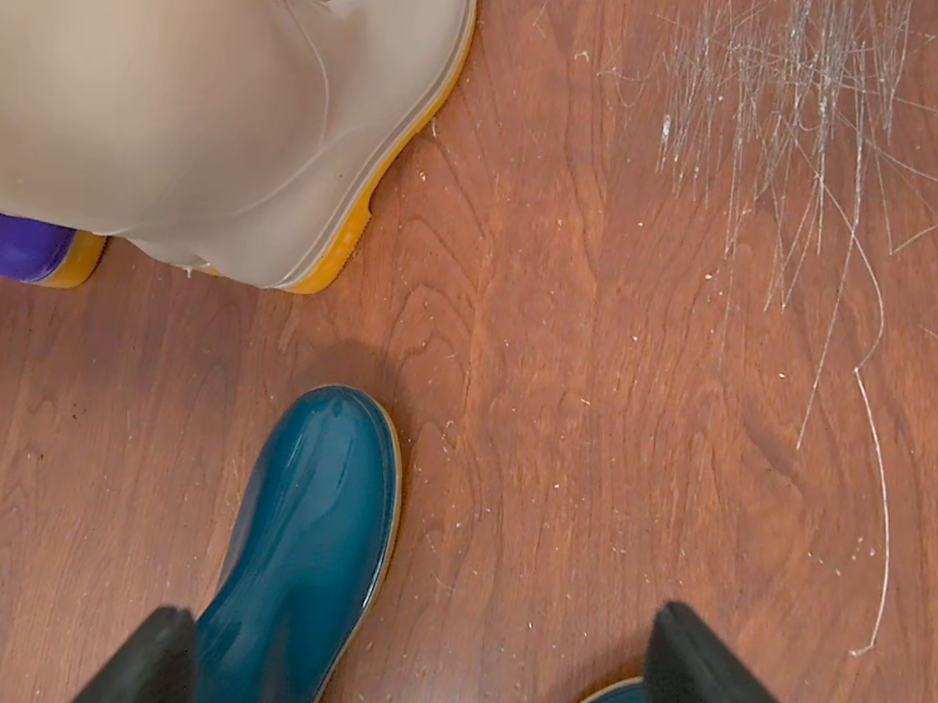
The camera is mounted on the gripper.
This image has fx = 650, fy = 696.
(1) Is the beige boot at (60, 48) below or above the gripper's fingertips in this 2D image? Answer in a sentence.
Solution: The beige boot at (60, 48) appears above the gripper's fingertips in the 2D image.
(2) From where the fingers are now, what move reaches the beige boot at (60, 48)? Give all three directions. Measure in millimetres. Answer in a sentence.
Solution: Relative to the jaws and in their own frame, the beige boot at (60, 48) is 118 mm left, 56 mm up and 153 mm forward.
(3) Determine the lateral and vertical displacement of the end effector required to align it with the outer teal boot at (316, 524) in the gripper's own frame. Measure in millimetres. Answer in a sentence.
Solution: It's 53 mm left and 153 mm down in the gripper's frame.
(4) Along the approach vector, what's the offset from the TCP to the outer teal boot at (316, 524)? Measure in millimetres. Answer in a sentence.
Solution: In the pointing direction, the distance still to close between the jaws and the outer teal boot at (316, 524) is 168 mm.
